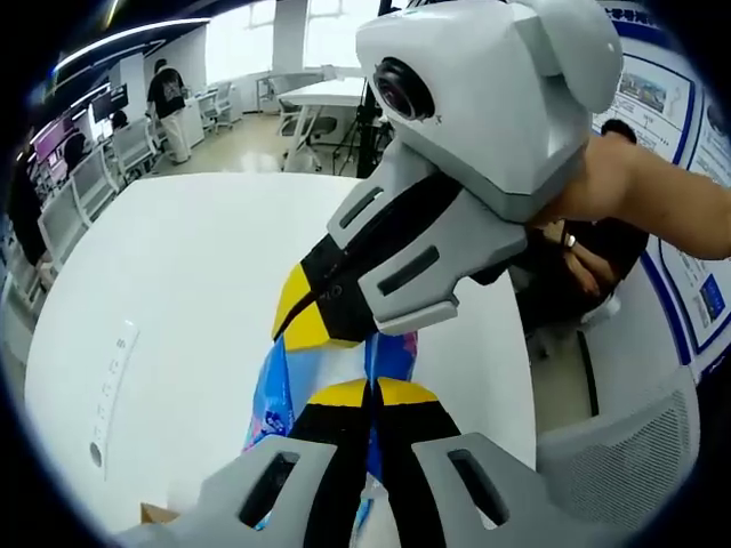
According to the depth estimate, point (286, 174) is 50.8 cm from the camera.
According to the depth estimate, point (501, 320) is 31.0 cm from the camera.
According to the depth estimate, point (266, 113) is 355.6 cm from the camera.
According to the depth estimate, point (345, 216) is 11.6 cm from the camera.
